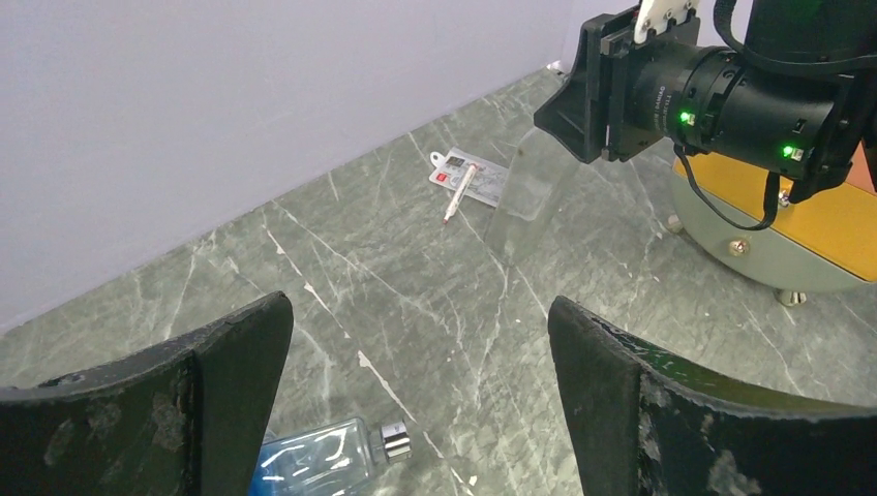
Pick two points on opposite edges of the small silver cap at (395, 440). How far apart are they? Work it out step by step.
Real size ~ 3.0 cm
Endpoints: (391, 423), (401, 459)
Size in the image = sqrt((401 - 391)**2 + (459 - 423)**2) = 37 px
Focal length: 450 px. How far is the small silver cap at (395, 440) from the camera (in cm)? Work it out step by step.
Depth = focal length * real size / size in the image = 450 * 3.0 / 37 = 36.5 cm
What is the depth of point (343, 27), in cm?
55.2
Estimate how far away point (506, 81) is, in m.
0.814
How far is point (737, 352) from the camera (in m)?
0.489
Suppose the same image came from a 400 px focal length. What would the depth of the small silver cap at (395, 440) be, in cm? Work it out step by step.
Depth = focal length * real size / size in the image = 400 * 3.0 / 37 = 32.4 cm
